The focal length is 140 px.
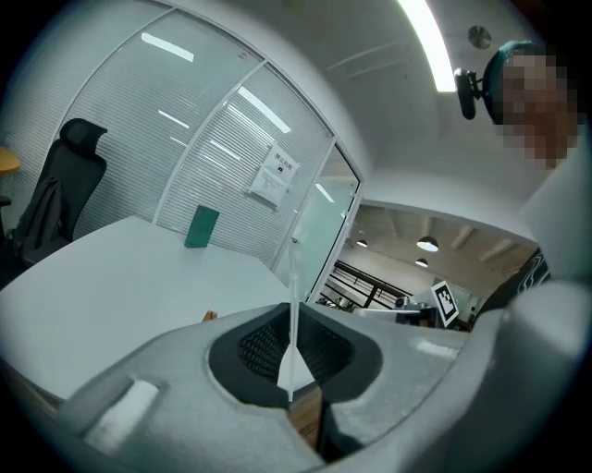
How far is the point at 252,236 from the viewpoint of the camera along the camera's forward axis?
1.22 m

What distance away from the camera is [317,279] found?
207.4cm

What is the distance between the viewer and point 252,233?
3.962ft

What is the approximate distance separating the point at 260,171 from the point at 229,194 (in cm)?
31.8

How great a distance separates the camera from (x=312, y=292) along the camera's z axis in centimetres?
205.7

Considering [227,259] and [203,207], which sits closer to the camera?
[203,207]

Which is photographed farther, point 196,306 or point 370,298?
point 370,298

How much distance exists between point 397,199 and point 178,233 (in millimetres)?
2571

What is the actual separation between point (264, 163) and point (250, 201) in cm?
34.4

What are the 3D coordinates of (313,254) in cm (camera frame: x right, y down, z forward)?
(25.5, 27.1, 190.0)

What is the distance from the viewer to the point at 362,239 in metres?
5.82

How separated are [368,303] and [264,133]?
2.29 m

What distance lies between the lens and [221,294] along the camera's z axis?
48.5 centimetres

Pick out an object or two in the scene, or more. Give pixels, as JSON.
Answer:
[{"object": "card", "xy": [292, 304]}]

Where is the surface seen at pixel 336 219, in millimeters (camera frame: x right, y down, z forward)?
(617, -231, 2014)

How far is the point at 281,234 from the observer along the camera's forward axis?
4.623 ft

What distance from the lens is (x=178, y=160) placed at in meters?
0.71

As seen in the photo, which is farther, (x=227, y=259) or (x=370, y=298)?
(x=370, y=298)
